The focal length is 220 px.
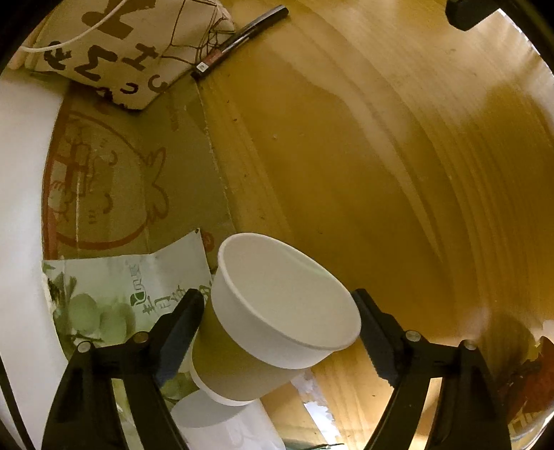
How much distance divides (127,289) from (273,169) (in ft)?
0.440

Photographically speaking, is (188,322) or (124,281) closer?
(188,322)

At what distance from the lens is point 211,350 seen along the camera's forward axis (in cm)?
9.3

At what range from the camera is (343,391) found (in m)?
0.120

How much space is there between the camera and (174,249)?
0.159 meters

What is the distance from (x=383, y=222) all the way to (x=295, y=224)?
0.177 ft

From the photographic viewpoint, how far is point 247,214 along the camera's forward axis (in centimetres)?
14.6

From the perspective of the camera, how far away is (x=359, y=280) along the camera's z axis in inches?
4.82

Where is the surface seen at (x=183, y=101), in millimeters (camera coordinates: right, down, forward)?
(-87, -116, 169)

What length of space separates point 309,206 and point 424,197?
0.242 feet

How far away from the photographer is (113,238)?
132 millimetres

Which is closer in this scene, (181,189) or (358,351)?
(358,351)

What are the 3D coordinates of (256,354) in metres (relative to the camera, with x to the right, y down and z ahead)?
(-0.008, 0.052, 0.078)

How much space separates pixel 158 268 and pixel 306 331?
0.138 m

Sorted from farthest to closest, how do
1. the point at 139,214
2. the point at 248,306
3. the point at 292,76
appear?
the point at 139,214, the point at 292,76, the point at 248,306

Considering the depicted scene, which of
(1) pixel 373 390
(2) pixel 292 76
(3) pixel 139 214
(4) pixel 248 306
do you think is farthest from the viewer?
(3) pixel 139 214

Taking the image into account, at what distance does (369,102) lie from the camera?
0.402 ft

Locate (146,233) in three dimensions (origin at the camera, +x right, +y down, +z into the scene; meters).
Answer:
(-0.112, 0.007, 0.164)

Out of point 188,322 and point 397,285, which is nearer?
point 188,322

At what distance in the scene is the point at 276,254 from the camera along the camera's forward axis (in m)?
0.103

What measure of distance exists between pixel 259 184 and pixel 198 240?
0.060m

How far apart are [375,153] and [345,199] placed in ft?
0.117

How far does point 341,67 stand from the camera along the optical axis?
12.8 cm
